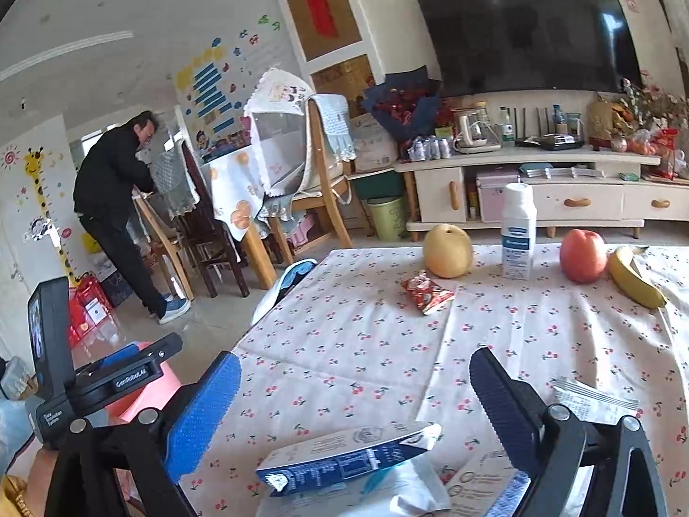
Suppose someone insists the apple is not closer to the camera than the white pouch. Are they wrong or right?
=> right
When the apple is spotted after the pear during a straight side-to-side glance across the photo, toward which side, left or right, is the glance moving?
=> right
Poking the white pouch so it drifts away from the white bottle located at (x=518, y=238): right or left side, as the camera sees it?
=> right
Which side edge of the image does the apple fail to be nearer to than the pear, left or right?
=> left
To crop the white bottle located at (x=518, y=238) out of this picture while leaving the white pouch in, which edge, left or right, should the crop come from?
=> right
